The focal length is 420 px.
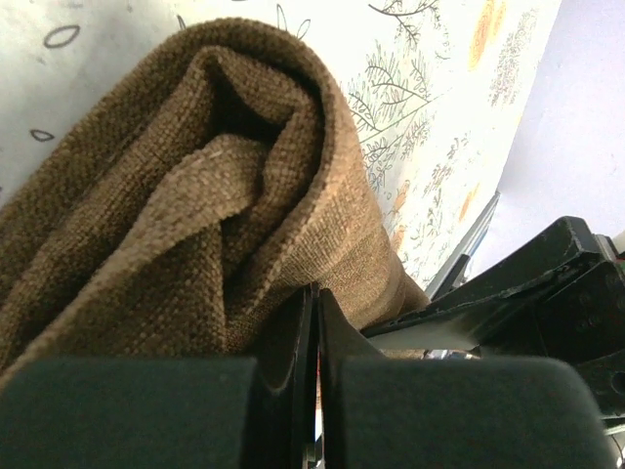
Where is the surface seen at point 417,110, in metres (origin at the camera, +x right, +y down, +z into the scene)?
(0.050, -0.059, 0.199)

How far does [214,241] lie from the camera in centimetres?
7.6

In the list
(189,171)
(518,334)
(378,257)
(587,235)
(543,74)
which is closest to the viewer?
(189,171)

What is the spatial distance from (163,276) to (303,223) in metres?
0.029

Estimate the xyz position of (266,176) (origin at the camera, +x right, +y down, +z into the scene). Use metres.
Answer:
(-0.009, -0.012, 0.084)

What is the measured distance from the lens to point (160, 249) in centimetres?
6.9

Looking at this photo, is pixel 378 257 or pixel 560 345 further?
pixel 560 345

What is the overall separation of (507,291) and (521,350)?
1.62 inches

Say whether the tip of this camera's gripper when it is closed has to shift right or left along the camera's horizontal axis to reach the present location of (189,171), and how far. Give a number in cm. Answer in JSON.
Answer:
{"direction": "left", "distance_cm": 2.2}

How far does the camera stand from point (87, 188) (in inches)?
2.72

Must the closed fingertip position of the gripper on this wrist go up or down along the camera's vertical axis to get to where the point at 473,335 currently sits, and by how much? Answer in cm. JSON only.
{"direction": "down", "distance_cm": 3.2}

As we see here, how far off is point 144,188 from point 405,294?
6.39 inches

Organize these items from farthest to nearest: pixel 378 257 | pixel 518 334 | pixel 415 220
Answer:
1. pixel 415 220
2. pixel 518 334
3. pixel 378 257

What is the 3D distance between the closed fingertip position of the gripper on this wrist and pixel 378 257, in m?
0.028

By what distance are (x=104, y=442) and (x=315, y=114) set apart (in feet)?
0.222

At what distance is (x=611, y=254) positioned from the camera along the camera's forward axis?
0.176 metres

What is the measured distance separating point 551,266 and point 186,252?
6.35 inches

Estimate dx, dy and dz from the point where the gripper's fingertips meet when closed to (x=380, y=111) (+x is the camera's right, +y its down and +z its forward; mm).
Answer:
(26, -68, 15)

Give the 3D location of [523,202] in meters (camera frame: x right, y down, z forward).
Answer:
(0.361, -0.054, 0.707)

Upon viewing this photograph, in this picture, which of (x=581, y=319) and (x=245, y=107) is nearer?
(x=245, y=107)

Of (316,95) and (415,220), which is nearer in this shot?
(316,95)

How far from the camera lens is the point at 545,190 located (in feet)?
2.232

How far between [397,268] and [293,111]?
12.3 centimetres

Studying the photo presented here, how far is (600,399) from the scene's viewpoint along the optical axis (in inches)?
5.78

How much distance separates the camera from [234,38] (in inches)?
3.00

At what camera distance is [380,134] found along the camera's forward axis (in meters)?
0.171

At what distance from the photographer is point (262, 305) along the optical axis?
0.318 ft
